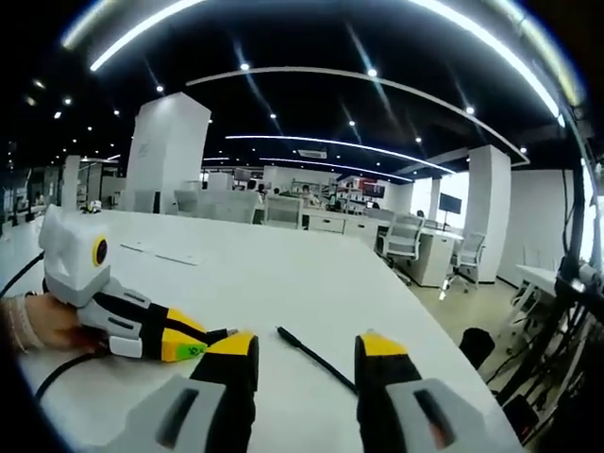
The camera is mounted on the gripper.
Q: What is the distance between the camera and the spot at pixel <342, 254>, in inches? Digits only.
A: 24.1
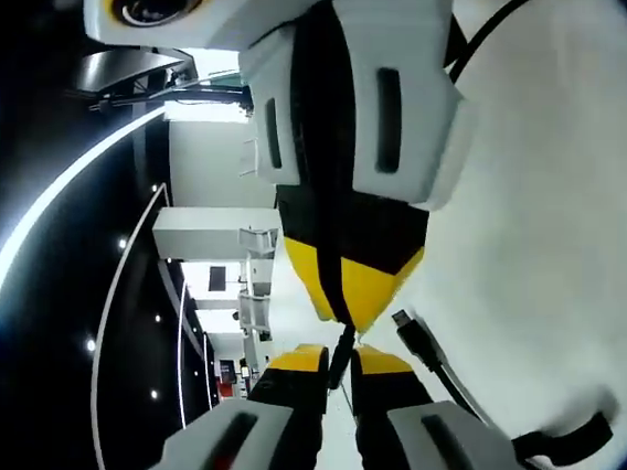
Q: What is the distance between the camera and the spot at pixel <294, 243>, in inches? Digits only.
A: 3.7
